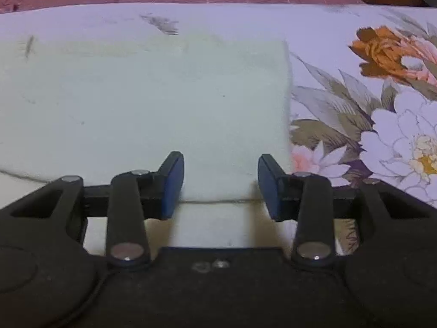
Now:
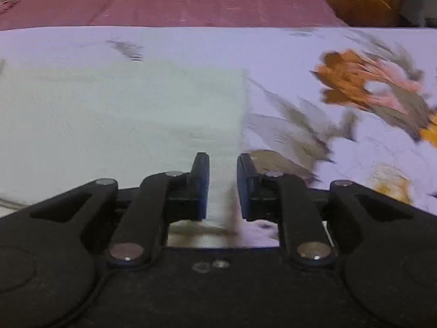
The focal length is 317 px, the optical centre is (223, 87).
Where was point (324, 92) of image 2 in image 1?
[362, 66]
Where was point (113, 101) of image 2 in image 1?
[153, 73]
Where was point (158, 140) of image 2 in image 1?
[203, 110]
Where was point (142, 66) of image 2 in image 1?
[179, 40]
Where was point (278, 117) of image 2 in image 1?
[321, 88]
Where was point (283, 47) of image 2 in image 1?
[319, 22]
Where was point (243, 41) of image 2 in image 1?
[279, 16]
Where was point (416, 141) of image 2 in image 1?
out of view
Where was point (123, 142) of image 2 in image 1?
[167, 113]
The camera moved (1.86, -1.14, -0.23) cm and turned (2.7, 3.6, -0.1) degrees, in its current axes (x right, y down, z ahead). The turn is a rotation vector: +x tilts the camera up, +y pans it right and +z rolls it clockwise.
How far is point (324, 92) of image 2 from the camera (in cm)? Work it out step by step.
Match in image 1: (362, 66)
Lens distortion: too large to triangulate
Estimated depth ≈ 28.4 cm
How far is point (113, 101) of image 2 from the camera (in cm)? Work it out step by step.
Match in image 1: (153, 73)
Lens distortion: too large to triangulate
Estimated depth ≈ 24.9 cm
